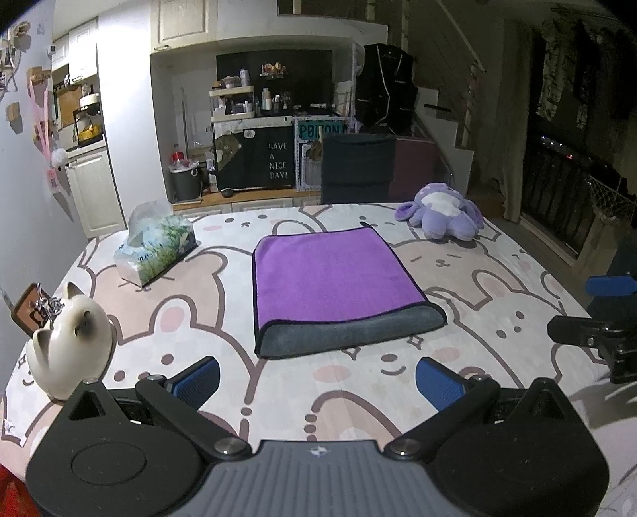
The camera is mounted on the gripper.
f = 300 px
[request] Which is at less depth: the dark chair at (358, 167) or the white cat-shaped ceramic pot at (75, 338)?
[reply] white cat-shaped ceramic pot
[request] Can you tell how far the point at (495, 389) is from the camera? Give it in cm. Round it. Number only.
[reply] 8
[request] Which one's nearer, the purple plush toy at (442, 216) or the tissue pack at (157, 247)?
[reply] tissue pack
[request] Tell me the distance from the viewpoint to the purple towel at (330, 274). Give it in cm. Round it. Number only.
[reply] 55
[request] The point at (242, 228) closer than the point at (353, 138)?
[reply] yes
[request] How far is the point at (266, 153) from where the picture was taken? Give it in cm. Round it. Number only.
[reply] 206
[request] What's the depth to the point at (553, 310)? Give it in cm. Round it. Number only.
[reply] 48
